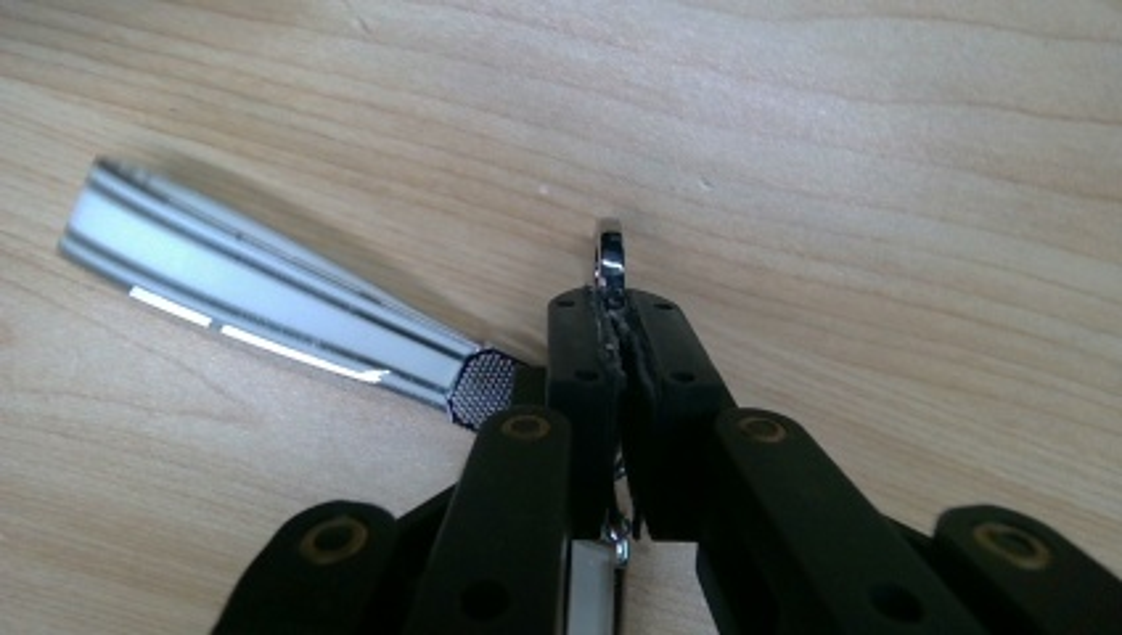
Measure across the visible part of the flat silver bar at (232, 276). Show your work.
True span: about 7.8 cm
Opposite edges: (74, 203), (454, 378)
Span in pixels = sqrt((454 - 74)^2 + (378 - 203)^2) = 418 px
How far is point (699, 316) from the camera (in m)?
0.119
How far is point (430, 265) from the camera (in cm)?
11.5
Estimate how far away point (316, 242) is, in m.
0.112
